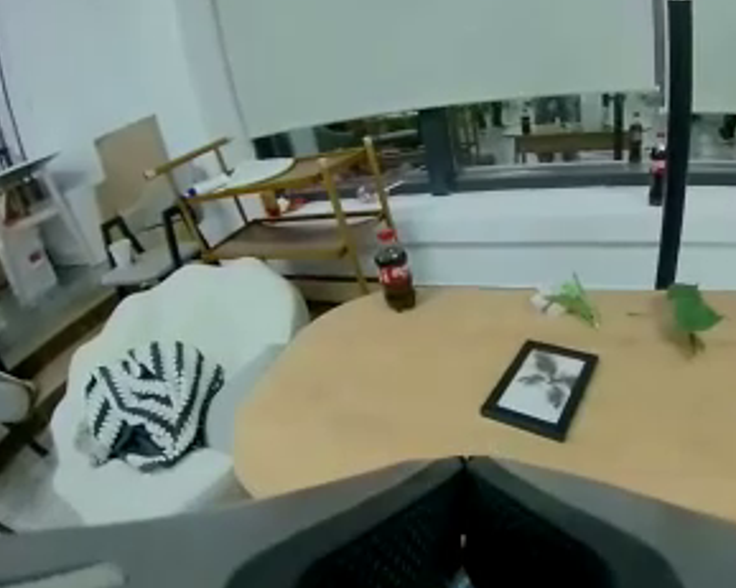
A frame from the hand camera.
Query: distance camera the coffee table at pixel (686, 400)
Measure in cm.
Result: 35.9
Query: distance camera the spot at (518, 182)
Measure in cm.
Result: 133.9
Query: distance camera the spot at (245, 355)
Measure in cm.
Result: 101.4
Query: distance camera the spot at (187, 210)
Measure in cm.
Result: 129.4
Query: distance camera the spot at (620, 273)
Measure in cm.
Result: 106.2
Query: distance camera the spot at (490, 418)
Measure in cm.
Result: 45.0
